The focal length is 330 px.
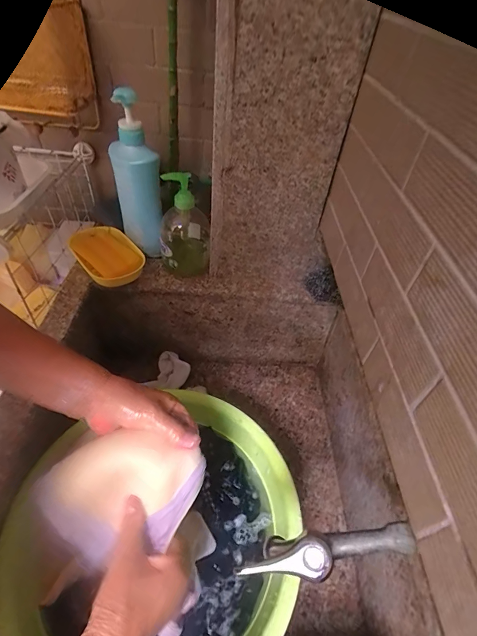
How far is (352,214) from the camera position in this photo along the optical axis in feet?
1.314

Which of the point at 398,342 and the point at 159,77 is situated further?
the point at 159,77

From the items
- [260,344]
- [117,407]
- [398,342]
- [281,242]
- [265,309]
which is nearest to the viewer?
[398,342]

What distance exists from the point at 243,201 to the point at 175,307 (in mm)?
235

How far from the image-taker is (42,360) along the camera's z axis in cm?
32.9

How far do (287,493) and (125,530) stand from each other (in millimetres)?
209

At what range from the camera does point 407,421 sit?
0.255 m

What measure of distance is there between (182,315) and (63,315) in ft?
0.664

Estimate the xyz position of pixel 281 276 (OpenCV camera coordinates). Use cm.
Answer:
(7.6, -7.3, 59.0)

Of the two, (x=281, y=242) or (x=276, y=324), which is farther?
(x=276, y=324)

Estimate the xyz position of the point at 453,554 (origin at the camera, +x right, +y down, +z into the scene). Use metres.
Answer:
(0.130, 0.143, 0.202)

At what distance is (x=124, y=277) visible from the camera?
0.522m

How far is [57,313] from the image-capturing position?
500 mm

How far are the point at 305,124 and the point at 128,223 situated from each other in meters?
0.325

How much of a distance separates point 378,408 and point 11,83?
0.627 meters

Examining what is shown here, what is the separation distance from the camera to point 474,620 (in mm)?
182

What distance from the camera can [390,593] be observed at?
0.395m

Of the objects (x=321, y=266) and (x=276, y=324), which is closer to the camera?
(x=321, y=266)

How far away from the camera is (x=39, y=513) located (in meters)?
0.416

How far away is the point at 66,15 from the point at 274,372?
2.225ft

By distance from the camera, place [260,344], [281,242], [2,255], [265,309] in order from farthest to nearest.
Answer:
1. [260,344]
2. [265,309]
3. [281,242]
4. [2,255]

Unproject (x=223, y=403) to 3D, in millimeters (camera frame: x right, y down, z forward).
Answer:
(-24, 133, 517)

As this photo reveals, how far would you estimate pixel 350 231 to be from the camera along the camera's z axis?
409mm
